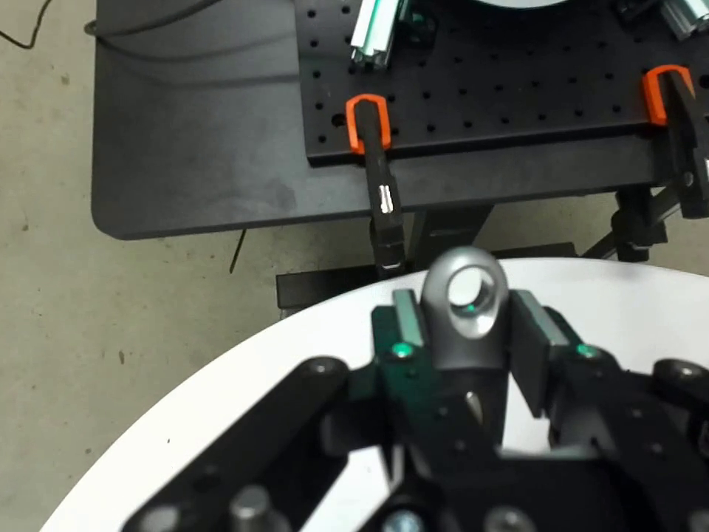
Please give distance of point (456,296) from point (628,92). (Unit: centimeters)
29.2 centimeters
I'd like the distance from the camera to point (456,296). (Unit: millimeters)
166 millimeters
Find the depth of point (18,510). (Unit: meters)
1.063 meters
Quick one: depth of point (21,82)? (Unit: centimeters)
129.2 centimeters
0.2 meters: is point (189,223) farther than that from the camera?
yes
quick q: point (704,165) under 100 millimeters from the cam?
no
